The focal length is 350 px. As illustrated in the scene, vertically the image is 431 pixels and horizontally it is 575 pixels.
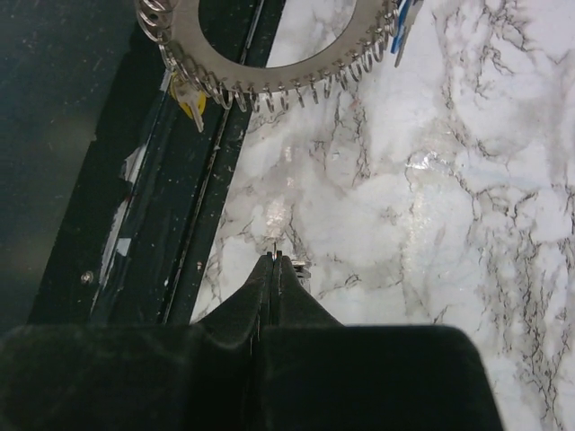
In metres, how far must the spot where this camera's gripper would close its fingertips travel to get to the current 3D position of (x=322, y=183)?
0.165

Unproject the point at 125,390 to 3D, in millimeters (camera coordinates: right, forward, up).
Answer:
(-14, 30, -15)

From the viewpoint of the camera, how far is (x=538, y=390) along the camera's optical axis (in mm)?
246

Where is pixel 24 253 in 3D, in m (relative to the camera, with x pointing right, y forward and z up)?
(-0.253, 0.332, -0.035)

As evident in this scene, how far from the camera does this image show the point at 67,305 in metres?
0.313

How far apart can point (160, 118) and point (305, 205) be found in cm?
16.9

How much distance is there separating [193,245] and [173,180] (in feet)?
0.214

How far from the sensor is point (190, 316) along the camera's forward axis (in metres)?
0.297

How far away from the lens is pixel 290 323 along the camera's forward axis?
0.080 metres

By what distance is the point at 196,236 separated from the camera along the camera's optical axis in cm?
31.5

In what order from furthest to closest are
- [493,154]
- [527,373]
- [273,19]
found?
[273,19]
[493,154]
[527,373]

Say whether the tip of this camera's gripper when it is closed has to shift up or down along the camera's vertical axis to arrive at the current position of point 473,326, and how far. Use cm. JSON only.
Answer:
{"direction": "down", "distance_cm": 6.2}

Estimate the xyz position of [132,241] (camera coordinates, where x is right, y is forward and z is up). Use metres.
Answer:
(-0.143, 0.320, -0.022)

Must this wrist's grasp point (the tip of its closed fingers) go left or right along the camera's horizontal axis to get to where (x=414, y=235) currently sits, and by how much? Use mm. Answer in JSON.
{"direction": "right", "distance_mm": 106}

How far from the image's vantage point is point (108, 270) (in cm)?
31.6

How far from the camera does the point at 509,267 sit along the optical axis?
26.6 centimetres

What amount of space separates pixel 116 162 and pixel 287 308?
1.008 ft

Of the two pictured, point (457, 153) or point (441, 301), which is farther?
point (457, 153)

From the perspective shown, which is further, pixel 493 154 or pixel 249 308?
pixel 493 154

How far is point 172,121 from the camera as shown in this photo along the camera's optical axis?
341 millimetres

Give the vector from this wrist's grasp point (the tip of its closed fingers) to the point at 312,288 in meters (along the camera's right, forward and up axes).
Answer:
(0.024, 0.137, -0.038)

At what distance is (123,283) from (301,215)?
6.68 inches

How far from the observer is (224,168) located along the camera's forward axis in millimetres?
325

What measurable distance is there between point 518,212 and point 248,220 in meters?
0.218

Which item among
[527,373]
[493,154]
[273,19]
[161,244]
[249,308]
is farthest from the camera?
[273,19]

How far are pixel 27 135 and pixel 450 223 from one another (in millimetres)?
419

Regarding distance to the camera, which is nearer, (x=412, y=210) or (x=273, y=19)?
(x=412, y=210)
